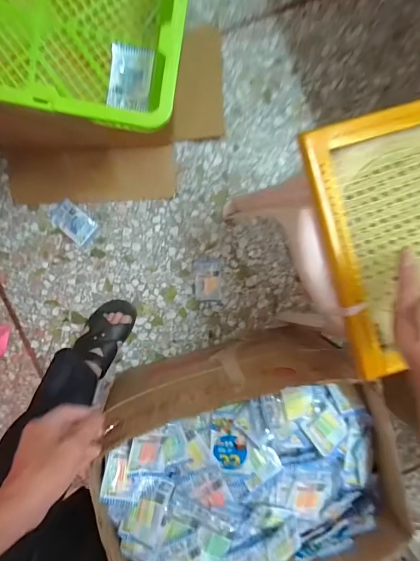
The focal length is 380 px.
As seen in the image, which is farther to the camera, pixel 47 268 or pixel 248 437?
pixel 47 268

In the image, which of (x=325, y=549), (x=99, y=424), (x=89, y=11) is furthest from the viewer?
(x=325, y=549)

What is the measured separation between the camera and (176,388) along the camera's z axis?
2.176ft

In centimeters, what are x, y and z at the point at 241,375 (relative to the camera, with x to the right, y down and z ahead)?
(5.5, 16.6, 66.9)

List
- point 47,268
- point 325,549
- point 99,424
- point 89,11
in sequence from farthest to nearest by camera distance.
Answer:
point 47,268 → point 325,549 → point 89,11 → point 99,424

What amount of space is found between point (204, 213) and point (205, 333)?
31.1 centimetres

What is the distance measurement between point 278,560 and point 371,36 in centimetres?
117.0

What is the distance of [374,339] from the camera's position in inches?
21.05

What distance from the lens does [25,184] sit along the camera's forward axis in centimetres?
91.6

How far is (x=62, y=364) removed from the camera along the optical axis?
32.32 inches

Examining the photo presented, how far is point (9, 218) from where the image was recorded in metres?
0.928

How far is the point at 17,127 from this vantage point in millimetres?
836

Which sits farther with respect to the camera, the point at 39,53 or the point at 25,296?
the point at 25,296

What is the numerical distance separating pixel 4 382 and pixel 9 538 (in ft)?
2.283

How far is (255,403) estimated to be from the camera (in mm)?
625

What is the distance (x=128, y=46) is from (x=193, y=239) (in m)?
0.445

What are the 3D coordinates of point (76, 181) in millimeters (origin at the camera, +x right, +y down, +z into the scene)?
(-322, -238, 930)

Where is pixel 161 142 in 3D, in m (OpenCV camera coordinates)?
(-0.118, -0.334, 0.929)

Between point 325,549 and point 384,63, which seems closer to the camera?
point 325,549

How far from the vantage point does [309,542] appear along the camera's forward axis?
693 millimetres

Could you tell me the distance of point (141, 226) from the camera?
3.155 ft

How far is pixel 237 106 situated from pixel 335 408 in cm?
72.9

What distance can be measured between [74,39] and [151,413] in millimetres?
622
